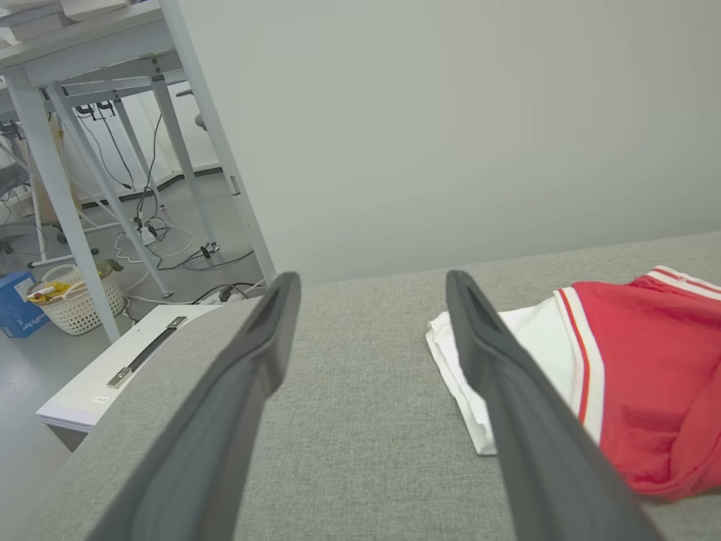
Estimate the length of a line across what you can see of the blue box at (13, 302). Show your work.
Real size ≈ 20.9 cm
Edge pixels: (1, 279), (30, 334)
Size in pixels = sqrt((30 - 1)^2 + (334 - 279)^2) = 62 px
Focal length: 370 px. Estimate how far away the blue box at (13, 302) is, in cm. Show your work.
Distance from the camera = focal length * real size / size in pixels = 370 * 20.9 / 62 = 124.7 cm
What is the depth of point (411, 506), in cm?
20.2
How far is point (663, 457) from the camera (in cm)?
18.4
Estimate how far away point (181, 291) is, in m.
1.275
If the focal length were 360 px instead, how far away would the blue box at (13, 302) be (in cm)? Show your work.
Distance from the camera = focal length * real size / size in pixels = 360 * 20.9 / 62 = 121.4 cm
